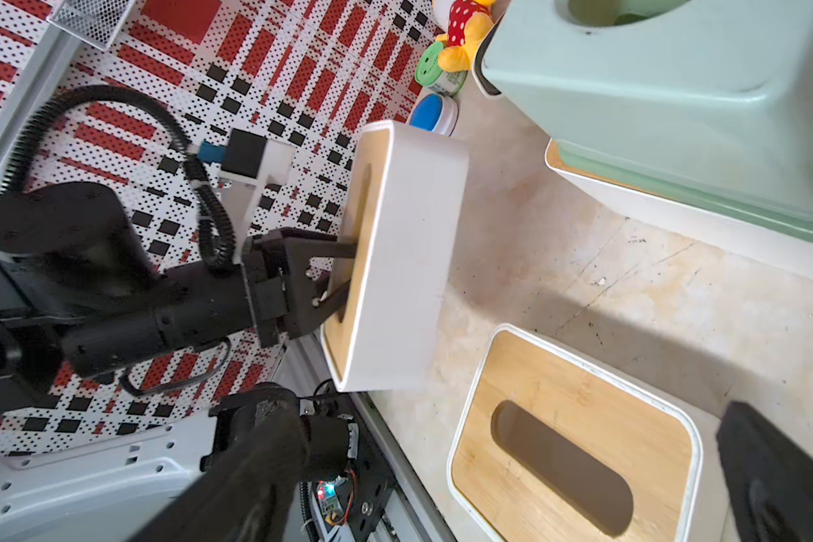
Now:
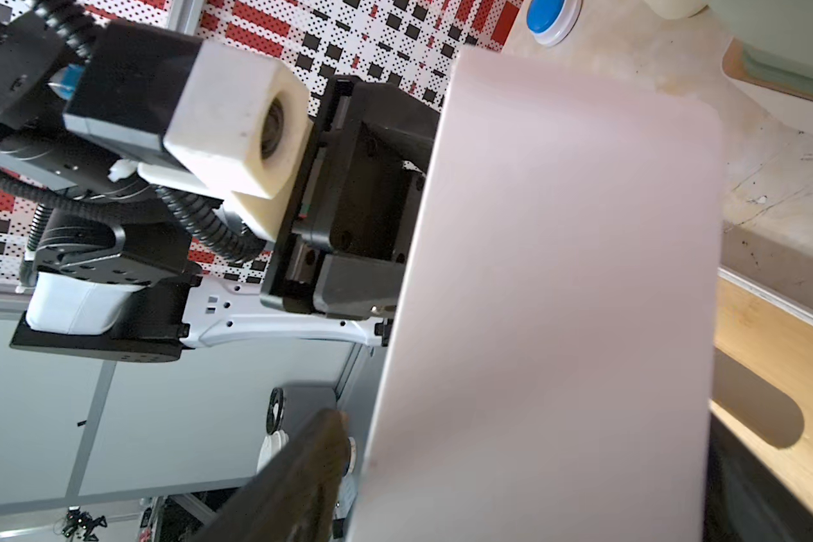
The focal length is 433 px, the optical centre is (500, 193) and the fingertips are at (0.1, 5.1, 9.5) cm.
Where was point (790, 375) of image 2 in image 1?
[621, 454]
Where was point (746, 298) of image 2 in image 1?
[580, 376]
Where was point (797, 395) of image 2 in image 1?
[627, 473]
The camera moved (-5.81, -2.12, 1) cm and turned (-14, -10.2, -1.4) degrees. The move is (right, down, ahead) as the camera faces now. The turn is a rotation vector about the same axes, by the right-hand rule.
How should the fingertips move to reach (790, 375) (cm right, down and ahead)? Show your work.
In image 1: (621, 454)
Lens distortion: small
Without the rotation = (621, 454) rotated by (14, 10.2, 1.4) degrees = (686, 341)
Parallax in x = 686 - 790 = -104 px
Pixels from centre = 686 - 500 = 186 px
Depth = (focal length * move right - pixels from centre * move ahead) / parallax = (433 * (-5.81) - 186 * 1) / (-104) = (-2515.73 - 186) / (-104) = -2701.73 / (-104) = 26.0 cm
Right of the camera ≈ 17.4 cm
Down from the camera ≈ 10.3 cm
Offset = (right, down, depth) - fingertips = (17.4, 10.3, 26.0) - (0.1, 5.1, 9.5) = (17.3, 5.2, 16.5) cm
Between the fingers? no
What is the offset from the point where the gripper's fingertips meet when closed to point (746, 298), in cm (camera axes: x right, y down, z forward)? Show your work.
In image 1: (580, 376)
Lens distortion: small
Without the rotation = (580, 376) rotated by (14, 10.2, 1.4) degrees = (652, 269)
Parallax in x = 652 - 746 = -94 px
Pixels from centre = 652 - 500 = 152 px
Depth = (focal length * move right - pixels from centre * move ahead) / parallax = (433 * (-5.81) - 152 * 1) / (-94) = (-2515.73 - 152) / (-94) = -2667.73 / (-94) = 28.4 cm
Right of the camera ≈ 16.2 cm
Down from the camera ≈ 6.5 cm
Offset = (right, down, depth) - fingertips = (16.2, 6.5, 28.4) - (0.1, 5.1, 9.5) = (16.1, 1.4, 18.9) cm
Between the fingers? no
